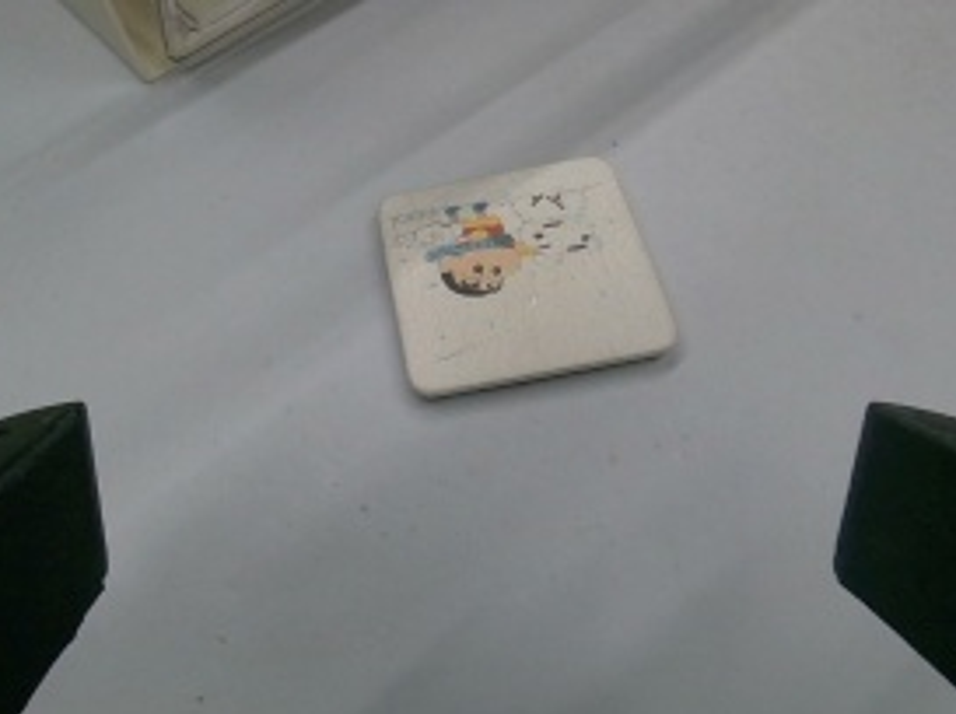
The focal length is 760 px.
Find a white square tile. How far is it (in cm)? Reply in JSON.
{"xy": [530, 299], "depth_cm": 17.0}
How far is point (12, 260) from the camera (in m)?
0.20
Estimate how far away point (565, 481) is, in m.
0.15
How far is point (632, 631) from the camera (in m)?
0.14
